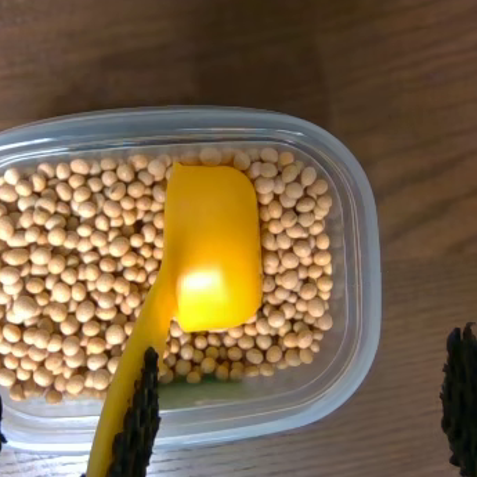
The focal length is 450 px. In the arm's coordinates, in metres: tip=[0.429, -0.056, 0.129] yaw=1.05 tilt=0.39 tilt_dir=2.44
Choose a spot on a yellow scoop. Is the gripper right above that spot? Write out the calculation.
Yellow scoop: at (206, 286)
Going straight down, the gripper lands at: (194, 323)
Gap right in the picture ≈ 0.004 m
Gap up in the picture ≈ 0.014 m
Picture right, in the arm's axes = (cos(yaw), sin(yaw)) = (cos(1.05), sin(1.05)) = (0.498, 0.867)
Picture up, in the arm's axes = (-sin(yaw), cos(yaw)) = (-0.867, 0.498)
Move = gap right * picture right + gap up * picture up = 0.004 * (0.498, 0.867) + 0.014 * (-0.867, 0.498) = (-0.010, 0.010) m
New position = tip + move = (0.429, -0.056) + (-0.010, 0.010) = (0.419, -0.046) m
Length of the move = sqrt((-0.010)^2 + 0.010^2) = 0.014 m
Lined up (within 0.02 m)? 0.014 < 0.02, so yes
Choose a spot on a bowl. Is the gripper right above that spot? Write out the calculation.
Bowl: at (216, 412)
Going straight down, the gripper lands at: (194, 323)
Gap right in the picture ≈ 0.008 m
Gap up in the picture ≈ -0.036 m
Picture right, in the arm's axes = (cos(yaw), sin(yaw)) = (cos(1.05), sin(1.05)) = (0.498, 0.867)
Picture up, in the arm's axes = (-sin(yaw), cos(yaw)) = (-0.867, 0.498)
Move = gap right * picture right + gap up * picture up = 0.008 * (0.498, 0.867) + (-0.036) * (-0.867, 0.498) = (0.035, -0.011) m
New position = tip + move = (0.429, -0.056) + (0.035, -0.011) = (0.464, -0.067) m
Length of the move = sqrt(0.035^2 + (-0.011)^2) = 0.037 m
Lined up (within 0.02 m)? 0.037 >= 0.02, so no
